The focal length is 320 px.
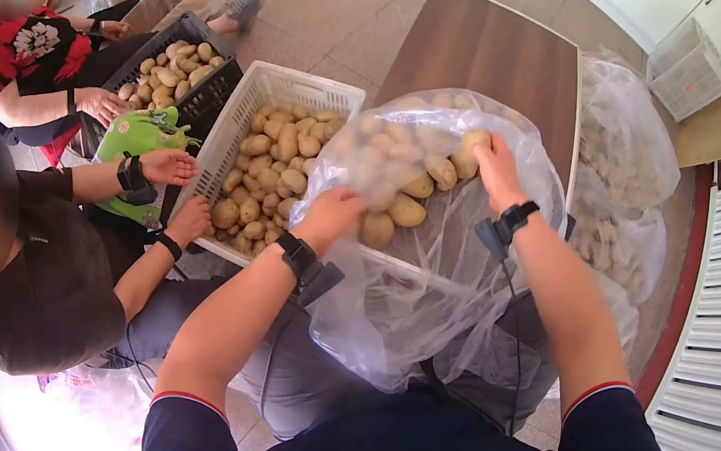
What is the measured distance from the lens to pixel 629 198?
81.9cm

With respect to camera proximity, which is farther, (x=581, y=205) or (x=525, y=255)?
(x=581, y=205)

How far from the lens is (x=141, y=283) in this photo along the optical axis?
448 mm

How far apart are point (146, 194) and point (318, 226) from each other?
1.258 feet

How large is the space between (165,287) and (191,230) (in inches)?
5.58

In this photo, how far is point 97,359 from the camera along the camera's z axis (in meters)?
0.486

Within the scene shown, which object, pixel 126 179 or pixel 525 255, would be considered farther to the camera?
pixel 126 179

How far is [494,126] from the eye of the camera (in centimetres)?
51.0

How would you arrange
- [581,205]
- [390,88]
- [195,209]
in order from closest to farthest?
1. [195,209]
2. [390,88]
3. [581,205]

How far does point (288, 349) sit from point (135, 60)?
95.4 centimetres

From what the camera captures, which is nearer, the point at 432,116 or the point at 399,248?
the point at 432,116

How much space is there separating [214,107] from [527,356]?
96.9 cm

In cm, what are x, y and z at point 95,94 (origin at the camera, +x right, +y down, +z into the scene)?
(-71.7, -34.1, 56.8)

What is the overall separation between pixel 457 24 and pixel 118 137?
36.48 inches

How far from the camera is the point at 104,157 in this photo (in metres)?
0.513

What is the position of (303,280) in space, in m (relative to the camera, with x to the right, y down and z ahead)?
(-0.074, 0.071, 0.402)

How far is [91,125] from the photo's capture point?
662mm

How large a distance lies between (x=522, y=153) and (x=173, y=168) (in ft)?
2.238

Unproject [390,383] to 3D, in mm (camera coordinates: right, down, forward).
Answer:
(45, 246, 446)

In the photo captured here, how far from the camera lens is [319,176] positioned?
1.845ft

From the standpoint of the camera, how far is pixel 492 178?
45.0 centimetres

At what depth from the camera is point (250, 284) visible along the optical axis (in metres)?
0.343

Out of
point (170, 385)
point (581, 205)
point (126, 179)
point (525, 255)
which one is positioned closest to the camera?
point (170, 385)
